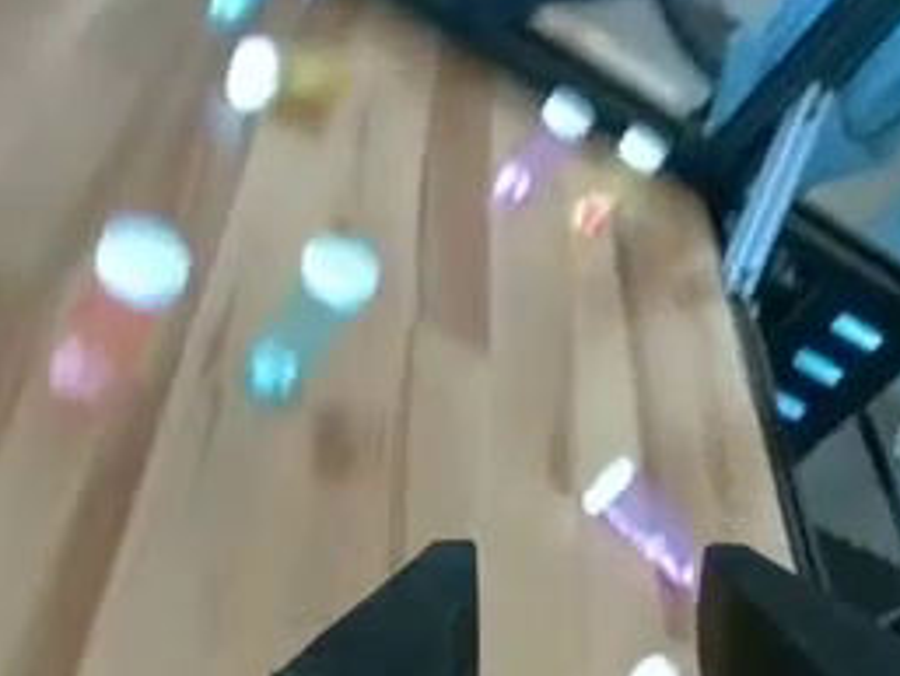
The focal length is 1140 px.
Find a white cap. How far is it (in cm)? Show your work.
Position in the image: (141, 264)
Edge pixels: (98, 239), (182, 282)
Apparent span = √((182 - 98)² + (282 - 239)²) = 94 px
Actual span ≈ 2.8 cm
Depth = focal length · actual span / apparent span = 1140 · 2.8 / 94 = 34.0 cm
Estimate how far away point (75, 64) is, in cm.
48.9
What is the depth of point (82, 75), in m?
0.48
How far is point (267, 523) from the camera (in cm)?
38.8
